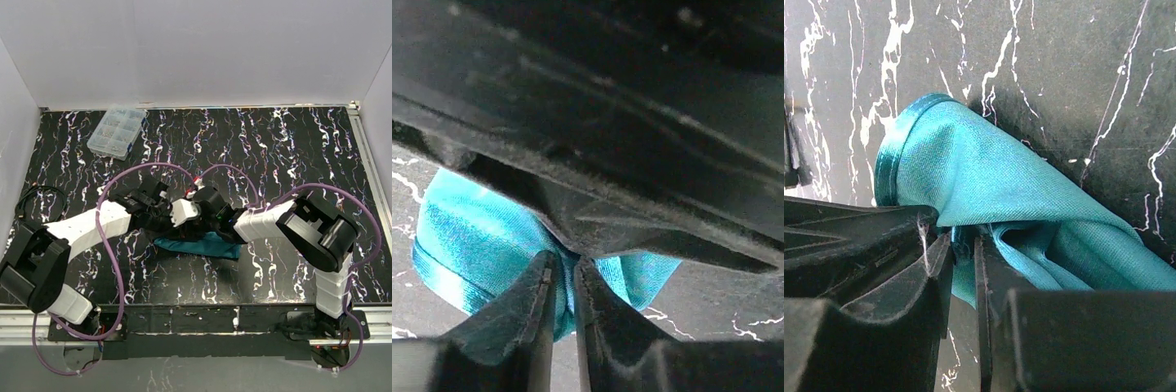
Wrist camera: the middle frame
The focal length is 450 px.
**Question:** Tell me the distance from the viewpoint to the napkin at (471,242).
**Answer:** Roughly 0.141 m.

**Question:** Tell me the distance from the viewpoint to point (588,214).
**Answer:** Roughly 0.103 m.

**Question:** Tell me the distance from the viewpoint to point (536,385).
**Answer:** Roughly 0.087 m.

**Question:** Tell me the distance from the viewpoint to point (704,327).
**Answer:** Roughly 0.179 m.

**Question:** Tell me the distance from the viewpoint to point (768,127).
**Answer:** Roughly 0.043 m.

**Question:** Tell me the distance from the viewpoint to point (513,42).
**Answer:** Roughly 0.032 m.

